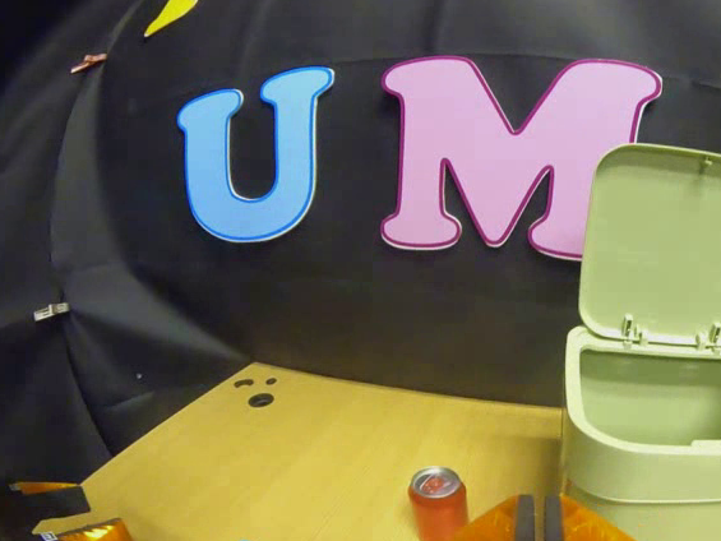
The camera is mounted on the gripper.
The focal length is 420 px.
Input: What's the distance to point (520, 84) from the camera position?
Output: 43.1 cm.
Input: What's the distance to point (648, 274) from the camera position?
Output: 28.2 cm.
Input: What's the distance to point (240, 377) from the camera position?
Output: 91.3 cm.
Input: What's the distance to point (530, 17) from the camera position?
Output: 39.6 cm.
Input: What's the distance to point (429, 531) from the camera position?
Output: 34.9 cm.
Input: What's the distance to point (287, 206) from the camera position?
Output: 63.3 cm.
